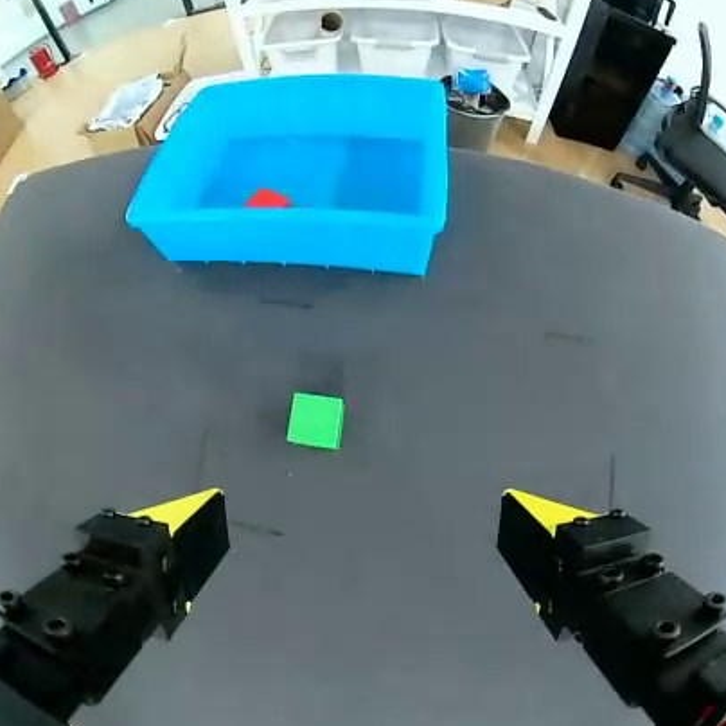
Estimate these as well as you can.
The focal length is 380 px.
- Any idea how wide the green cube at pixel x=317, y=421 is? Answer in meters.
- roughly 0.032 meters
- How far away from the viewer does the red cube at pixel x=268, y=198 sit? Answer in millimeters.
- roughly 258 millimeters
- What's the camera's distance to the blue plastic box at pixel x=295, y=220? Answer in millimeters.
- roughly 214 millimeters
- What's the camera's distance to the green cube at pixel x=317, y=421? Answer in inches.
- roughly 8.6 inches
